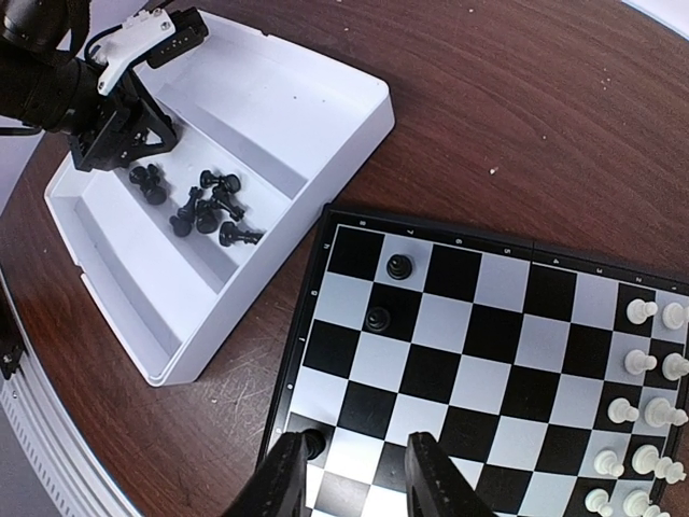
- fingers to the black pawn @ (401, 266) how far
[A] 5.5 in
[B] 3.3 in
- [A] 5.5 in
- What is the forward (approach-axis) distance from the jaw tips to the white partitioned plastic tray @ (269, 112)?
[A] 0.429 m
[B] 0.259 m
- [B] 0.259 m
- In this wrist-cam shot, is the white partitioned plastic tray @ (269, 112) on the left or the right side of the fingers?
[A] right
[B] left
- [B] left
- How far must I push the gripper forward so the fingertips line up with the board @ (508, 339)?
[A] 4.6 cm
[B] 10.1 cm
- [B] 10.1 cm
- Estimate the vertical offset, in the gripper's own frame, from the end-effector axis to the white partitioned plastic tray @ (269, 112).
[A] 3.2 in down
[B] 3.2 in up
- [B] 3.2 in up
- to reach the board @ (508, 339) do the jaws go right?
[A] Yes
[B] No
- [A] Yes
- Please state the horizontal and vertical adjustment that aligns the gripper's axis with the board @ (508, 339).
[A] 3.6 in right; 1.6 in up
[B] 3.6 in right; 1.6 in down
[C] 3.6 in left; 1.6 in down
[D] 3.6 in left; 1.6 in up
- [B] 3.6 in right; 1.6 in down
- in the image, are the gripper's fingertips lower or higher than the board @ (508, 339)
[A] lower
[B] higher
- [A] lower
